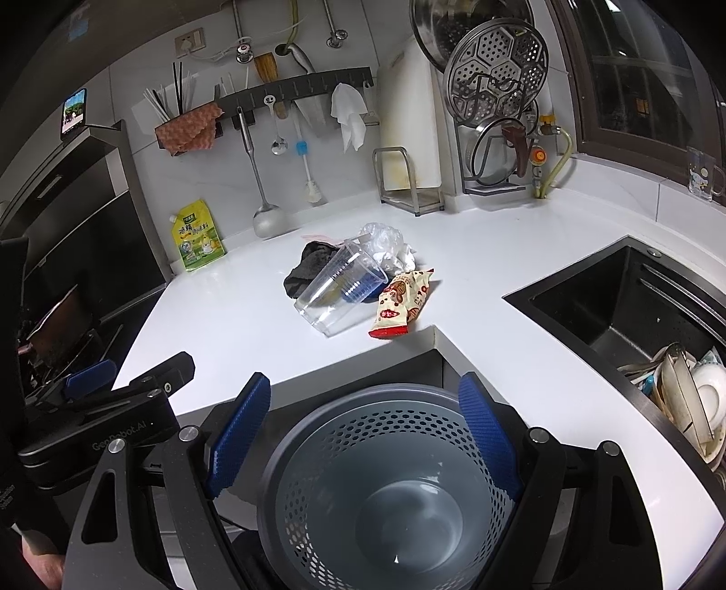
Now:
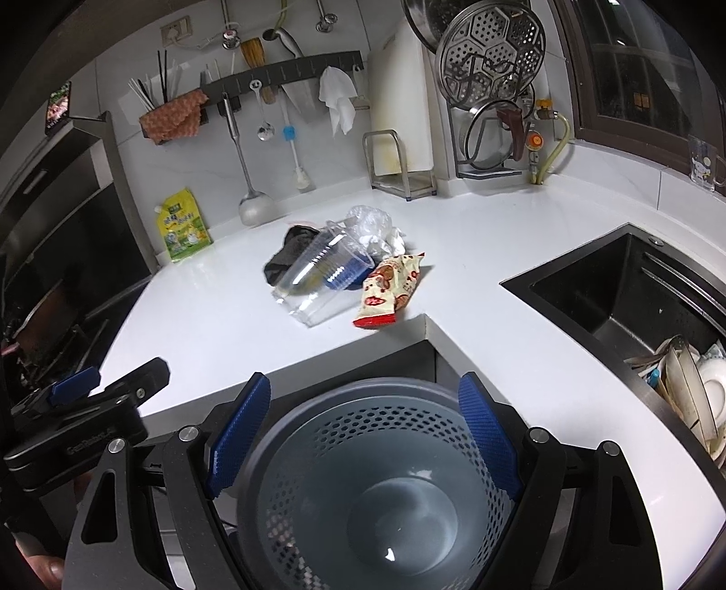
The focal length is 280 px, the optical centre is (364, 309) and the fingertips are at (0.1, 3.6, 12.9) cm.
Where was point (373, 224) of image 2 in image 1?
[386, 241]
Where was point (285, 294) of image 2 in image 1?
[305, 306]
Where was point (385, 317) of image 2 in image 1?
[398, 329]
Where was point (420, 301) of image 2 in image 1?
[429, 313]
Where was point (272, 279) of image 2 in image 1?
[291, 291]
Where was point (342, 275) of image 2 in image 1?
[358, 289]
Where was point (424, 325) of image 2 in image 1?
[433, 336]
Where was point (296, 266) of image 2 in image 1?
[316, 281]
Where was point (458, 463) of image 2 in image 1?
[463, 464]
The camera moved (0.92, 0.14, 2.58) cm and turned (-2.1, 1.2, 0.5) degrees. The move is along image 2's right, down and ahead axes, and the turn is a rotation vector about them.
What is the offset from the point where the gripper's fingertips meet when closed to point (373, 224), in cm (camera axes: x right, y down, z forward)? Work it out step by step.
Same point in image 1: (386, 241)
Lens distortion: small
Corrected for the turn = (386, 241) rotated by (2.1, -1.2, -0.5) degrees = (380, 230)
Parallax in x = 380 - 373 = 7 px, too small to triangulate
Depth ≈ 34.1 cm
Right of the camera ≈ 1.0 cm
Down from the camera ≈ -10.8 cm
From the fingertips = (right, down, depth) - fingertips = (1.0, -10.8, 34.1) - (0.1, 3.6, 12.9) = (0.9, -14.4, 21.2) cm
Would the fingertips close on that exact spot? no
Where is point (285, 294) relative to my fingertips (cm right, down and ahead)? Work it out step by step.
Same point in image 1: (305, 306)
Lens distortion: too large to triangulate
Depth ≈ 27.9 cm
Right of the camera ≈ -8.2 cm
Down from the camera ≈ -1.6 cm
From the fingertips = (right, down, depth) - fingertips = (-8.2, -1.6, 27.9) - (0.1, 3.6, 12.9) = (-8.3, -5.2, 15.0) cm
Would the fingertips close on that exact spot? no
